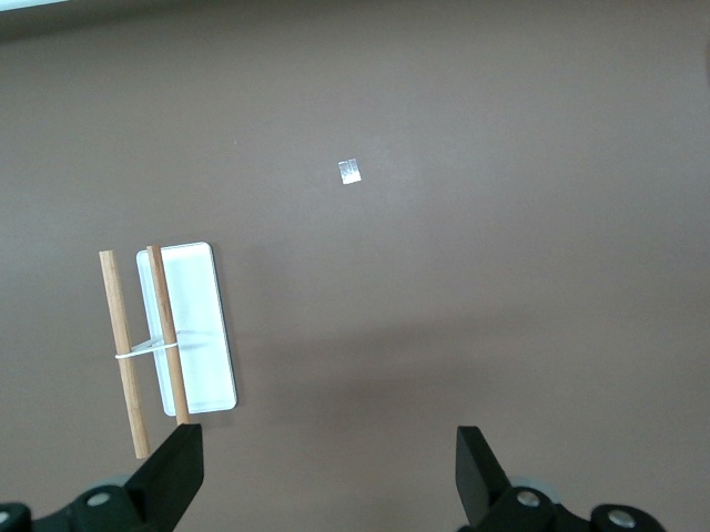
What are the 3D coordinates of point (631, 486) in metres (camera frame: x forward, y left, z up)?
(0.598, -0.384, -0.302)

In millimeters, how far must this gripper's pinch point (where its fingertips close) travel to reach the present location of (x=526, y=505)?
81

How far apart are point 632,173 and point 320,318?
462 mm

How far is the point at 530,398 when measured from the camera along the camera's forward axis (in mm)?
594

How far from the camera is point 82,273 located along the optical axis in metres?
0.606

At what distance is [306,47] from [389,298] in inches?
13.98

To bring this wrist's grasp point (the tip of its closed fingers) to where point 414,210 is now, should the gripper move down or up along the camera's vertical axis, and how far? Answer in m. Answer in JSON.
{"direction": "up", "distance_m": 0.144}

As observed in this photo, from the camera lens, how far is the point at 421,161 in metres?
0.575

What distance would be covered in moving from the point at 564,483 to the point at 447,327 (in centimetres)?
27.9

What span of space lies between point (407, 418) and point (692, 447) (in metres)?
0.395

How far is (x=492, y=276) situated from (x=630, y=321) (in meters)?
0.199

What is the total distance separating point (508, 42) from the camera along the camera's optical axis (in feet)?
1.831

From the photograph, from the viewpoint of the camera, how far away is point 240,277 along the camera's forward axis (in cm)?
59.7

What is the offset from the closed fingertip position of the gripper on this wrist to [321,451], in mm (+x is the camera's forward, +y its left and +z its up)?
(449, 43, -197)

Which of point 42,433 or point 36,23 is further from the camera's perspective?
point 42,433

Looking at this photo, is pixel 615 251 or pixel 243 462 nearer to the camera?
pixel 615 251

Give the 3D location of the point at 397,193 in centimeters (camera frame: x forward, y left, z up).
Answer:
(57.9, -5.3, 10.4)

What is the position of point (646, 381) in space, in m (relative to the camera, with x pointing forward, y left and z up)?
(0.586, -0.396, -0.153)

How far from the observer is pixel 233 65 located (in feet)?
1.885

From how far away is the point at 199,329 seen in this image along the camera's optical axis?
0.599 m

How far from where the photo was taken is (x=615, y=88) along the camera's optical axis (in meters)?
0.557

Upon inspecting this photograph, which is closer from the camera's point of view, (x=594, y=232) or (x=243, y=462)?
(x=594, y=232)

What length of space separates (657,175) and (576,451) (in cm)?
39.2

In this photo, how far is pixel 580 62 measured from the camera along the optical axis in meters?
0.556

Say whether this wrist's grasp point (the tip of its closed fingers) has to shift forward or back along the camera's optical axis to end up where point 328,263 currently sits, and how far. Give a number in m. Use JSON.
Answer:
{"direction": "forward", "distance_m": 0.427}
